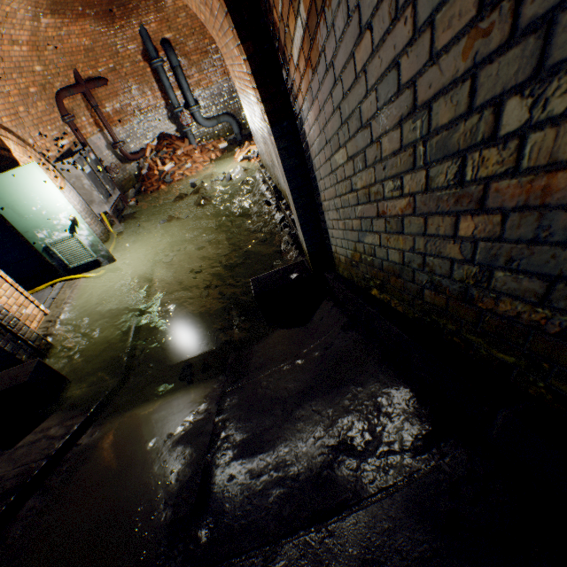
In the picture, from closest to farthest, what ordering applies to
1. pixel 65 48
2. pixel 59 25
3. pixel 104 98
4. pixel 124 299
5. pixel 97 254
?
pixel 124 299 → pixel 97 254 → pixel 59 25 → pixel 65 48 → pixel 104 98

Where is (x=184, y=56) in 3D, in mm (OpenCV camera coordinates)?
(-3226, -7421, 9258)

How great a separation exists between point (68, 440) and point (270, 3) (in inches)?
157

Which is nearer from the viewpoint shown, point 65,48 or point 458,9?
point 458,9

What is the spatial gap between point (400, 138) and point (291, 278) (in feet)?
7.59

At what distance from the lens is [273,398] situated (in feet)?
7.06

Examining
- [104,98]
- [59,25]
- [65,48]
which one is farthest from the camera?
[104,98]

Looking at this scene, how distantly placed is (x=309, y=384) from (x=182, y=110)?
1058cm

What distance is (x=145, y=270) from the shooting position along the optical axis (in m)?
6.03

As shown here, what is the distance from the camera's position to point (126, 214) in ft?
25.7

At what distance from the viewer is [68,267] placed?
228 inches

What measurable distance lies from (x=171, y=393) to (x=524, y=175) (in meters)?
3.44

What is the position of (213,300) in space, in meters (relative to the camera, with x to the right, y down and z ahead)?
(-1.20, 0.29, 4.84)

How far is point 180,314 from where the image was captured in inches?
189

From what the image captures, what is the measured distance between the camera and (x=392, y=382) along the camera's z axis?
1457mm

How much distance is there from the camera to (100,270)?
6.12m

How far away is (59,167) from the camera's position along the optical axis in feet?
21.1

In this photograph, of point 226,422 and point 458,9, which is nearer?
point 458,9

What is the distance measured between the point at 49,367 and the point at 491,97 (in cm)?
473

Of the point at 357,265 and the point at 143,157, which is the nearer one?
the point at 357,265

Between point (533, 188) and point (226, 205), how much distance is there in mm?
6658

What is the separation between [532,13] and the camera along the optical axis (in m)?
0.50

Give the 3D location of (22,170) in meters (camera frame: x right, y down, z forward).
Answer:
(-4.29, -1.86, 4.66)
